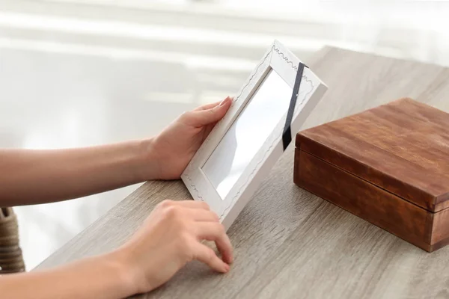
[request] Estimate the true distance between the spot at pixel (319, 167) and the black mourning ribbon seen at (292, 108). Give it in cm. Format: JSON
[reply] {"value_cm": 11.5}
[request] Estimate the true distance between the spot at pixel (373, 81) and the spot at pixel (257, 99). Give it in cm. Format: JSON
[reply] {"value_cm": 37.0}
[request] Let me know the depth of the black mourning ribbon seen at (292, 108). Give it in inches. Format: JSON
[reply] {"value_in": 46.0}
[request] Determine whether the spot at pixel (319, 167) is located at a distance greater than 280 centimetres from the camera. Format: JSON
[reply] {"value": false}
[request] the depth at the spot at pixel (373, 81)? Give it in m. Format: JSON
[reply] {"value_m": 1.582}
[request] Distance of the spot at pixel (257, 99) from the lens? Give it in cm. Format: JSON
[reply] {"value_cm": 126.5}
